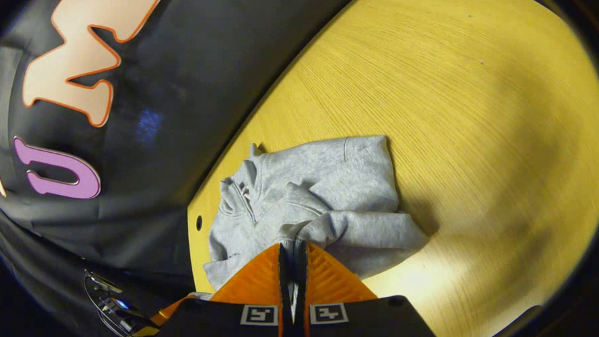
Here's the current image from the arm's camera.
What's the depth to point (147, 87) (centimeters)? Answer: 32.8 cm.
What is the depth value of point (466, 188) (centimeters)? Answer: 15.0 cm.
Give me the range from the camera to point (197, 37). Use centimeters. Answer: 29.2 cm.
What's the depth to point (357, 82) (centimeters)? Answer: 27.9 cm.
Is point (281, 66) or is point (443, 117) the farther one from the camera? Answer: Point (281, 66).
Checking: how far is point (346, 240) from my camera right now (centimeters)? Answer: 15.4 cm.
